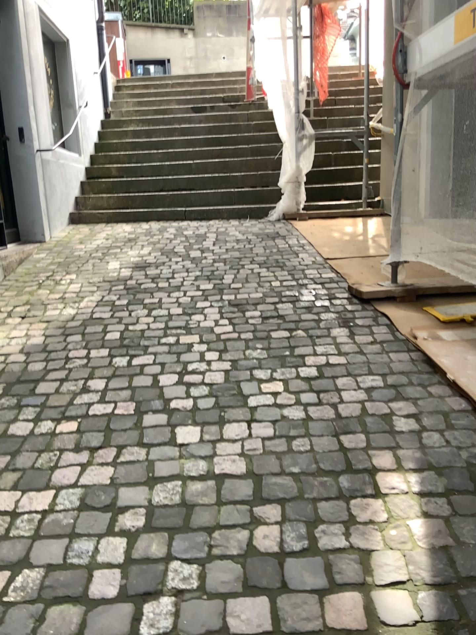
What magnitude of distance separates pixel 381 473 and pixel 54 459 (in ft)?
3.49

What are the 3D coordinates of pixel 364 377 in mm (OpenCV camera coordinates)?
(530, 276, 2180)

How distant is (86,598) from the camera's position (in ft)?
4.05

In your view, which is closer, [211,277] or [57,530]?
[57,530]

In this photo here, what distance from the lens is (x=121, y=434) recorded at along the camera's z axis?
6.15ft

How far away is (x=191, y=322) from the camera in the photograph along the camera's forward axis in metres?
2.81

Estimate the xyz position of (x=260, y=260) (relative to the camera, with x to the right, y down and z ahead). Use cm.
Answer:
(17, -37, 390)

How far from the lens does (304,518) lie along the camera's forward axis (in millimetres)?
1440

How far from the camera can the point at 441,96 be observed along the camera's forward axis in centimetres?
236

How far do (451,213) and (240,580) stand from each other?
1.81m

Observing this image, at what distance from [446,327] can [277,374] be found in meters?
0.87

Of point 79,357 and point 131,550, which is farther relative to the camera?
point 79,357

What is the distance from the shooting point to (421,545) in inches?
52.6

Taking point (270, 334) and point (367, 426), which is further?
point (270, 334)

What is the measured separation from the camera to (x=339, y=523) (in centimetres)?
142

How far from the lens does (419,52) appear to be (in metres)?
2.49

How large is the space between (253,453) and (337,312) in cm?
130

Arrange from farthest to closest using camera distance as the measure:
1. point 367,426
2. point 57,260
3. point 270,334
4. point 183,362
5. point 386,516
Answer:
point 57,260 > point 270,334 > point 183,362 > point 367,426 > point 386,516

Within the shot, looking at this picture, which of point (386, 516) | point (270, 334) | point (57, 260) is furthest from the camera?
point (57, 260)

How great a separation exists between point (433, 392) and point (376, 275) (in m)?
1.39

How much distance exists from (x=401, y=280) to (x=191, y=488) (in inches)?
79.5

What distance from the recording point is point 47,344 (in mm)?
2619

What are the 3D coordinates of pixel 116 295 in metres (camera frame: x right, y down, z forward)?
(-0.75, -0.10, 3.28)
